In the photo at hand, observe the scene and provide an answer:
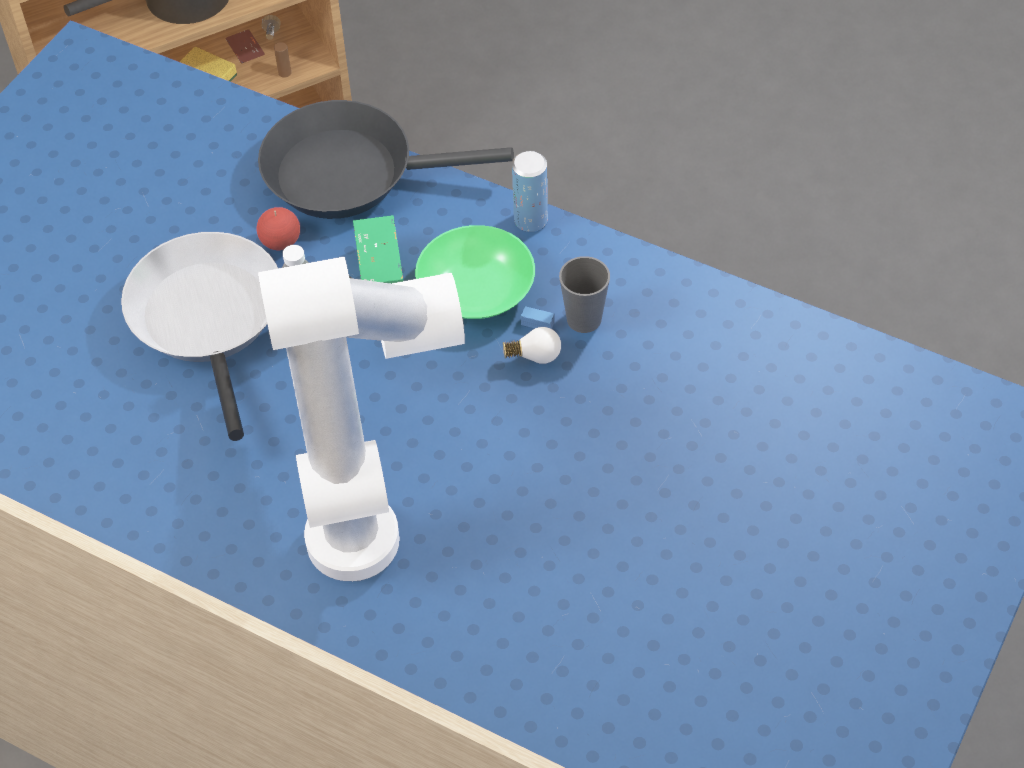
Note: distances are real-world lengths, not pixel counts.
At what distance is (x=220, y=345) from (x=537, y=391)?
1.578 ft

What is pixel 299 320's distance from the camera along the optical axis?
7.219 ft

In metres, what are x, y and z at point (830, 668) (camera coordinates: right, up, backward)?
(0.418, -0.373, -2.409)

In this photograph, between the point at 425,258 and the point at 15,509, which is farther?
the point at 425,258

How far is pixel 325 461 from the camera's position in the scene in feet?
7.715

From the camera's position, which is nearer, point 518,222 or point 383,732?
point 383,732

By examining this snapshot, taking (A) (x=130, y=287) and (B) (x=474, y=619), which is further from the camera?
(A) (x=130, y=287)

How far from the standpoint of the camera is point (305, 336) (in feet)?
7.272

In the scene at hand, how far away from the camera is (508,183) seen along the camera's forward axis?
13.673 feet

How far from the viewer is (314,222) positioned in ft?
9.473

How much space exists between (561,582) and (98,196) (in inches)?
40.18

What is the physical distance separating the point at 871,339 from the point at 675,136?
5.265 feet

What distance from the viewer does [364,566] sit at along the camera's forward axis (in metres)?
2.480

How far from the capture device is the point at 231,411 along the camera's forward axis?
2593mm

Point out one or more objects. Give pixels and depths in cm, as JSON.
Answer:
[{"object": "bulb", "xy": [535, 346], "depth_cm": 267.6}]

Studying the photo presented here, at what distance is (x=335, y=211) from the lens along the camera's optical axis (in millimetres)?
2843

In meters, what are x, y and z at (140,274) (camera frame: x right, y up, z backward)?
(-0.564, 0.166, -2.790)

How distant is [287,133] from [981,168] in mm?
1858
